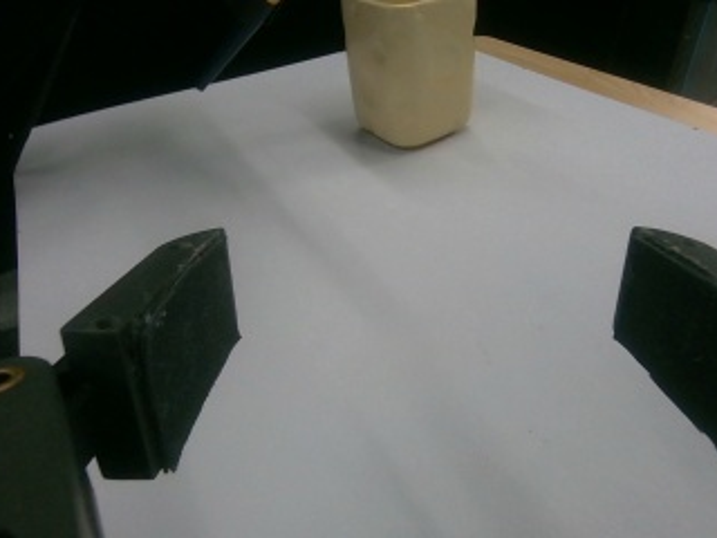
Query: Can you tell how far the cup located at (411, 68) is from the camera (cm)? Return JSON.
Result: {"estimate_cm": 35.3}
Query: How far is the spot at pixel (364, 93) from where the picture was taken (cm)? Return JSON.
Result: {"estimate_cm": 39.8}
Query: closer one? the spot at pixel (688, 388) / the spot at pixel (700, 99)
Return JSON.
Result: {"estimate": "spot at pixel (688, 388)"}
Query: How much distance separates the camera from the spot at pixel (552, 480) (cm)? Return JSON.
Result: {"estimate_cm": 18.3}
